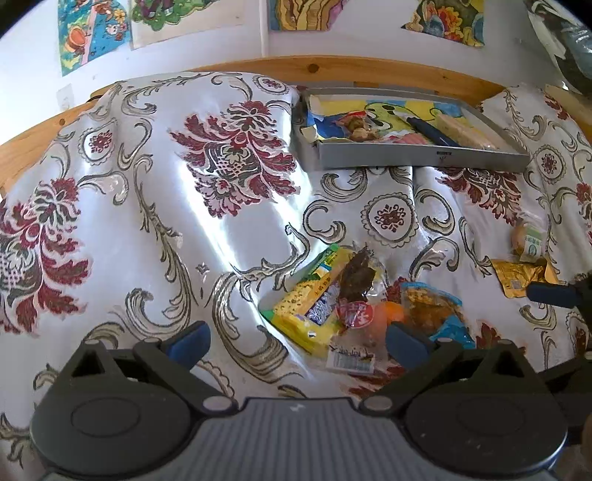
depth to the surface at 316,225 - 0.29 metres.
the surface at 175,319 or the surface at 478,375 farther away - The surface at 175,319.
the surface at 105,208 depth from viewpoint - 0.23 metres.
